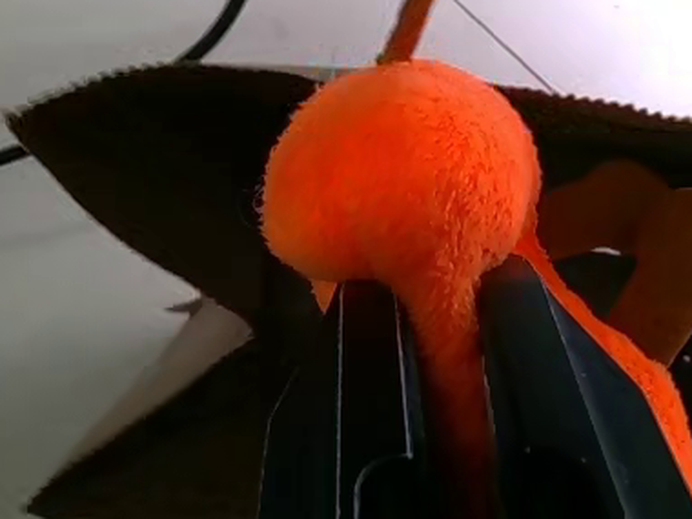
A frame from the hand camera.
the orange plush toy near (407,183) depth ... 82 mm
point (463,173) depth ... 83 mm
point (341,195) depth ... 85 mm
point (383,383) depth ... 69 mm
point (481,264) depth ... 82 mm
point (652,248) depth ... 139 mm
